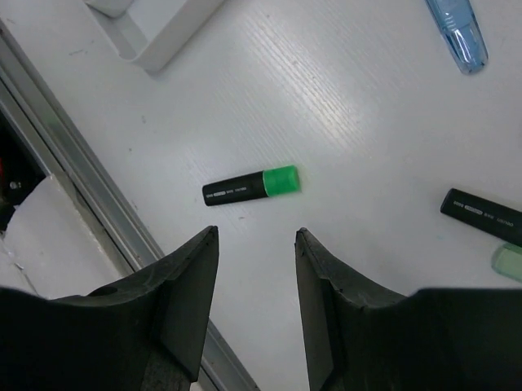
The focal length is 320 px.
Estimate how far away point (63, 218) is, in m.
0.41
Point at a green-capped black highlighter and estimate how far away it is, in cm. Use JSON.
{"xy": [250, 186], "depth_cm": 32.4}
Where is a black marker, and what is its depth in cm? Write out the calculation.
Pixel: (481, 216)
Endpoints: (480, 229), (491, 201)
Span in the image = √((491 - 480)² + (229 - 201)²) = 30 px
Physical span ≈ 2.5 cm
Depth = focal length · physical span / span in the image = 320 · 2.5 / 30 = 26.7 cm
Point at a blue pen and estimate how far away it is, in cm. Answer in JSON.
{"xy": [458, 32], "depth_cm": 26.2}
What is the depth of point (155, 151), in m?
0.37
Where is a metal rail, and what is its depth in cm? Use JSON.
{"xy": [73, 186], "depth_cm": 41.5}
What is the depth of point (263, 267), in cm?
34.5
